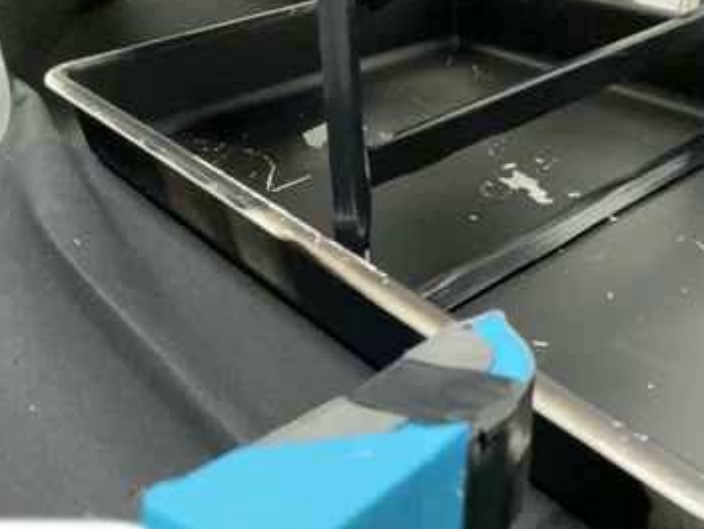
Q1. Which is nearer in depth, point (24, 238) or point (643, 138)? Format: JSON
A1. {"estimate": "point (24, 238)"}

Q2. Give the pixel coordinates of a black tray. Format: JSON
A2. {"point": [238, 212]}

Q3. Can you tell how far point (523, 108) is from the camera (mm)? Format: JSON
A3. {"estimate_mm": 316}

